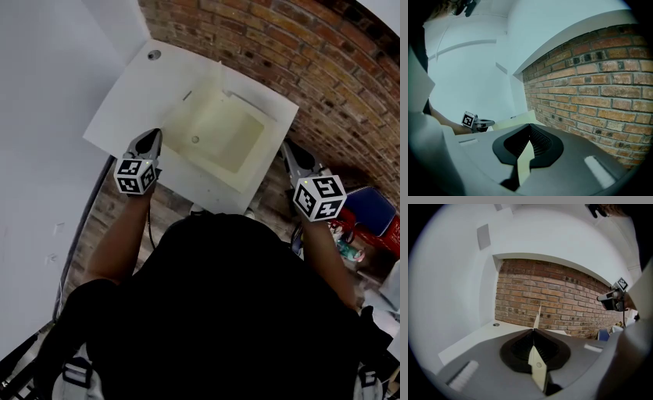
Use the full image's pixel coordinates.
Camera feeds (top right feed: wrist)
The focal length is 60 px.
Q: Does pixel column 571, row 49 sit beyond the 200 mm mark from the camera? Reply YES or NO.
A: YES.
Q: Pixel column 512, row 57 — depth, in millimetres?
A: About 606 mm.
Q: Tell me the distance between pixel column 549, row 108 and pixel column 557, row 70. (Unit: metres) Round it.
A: About 0.33 m.
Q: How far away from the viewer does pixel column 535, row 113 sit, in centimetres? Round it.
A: About 75 cm.
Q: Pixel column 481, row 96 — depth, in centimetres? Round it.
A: About 71 cm.
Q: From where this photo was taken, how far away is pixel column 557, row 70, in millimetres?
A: About 378 mm.
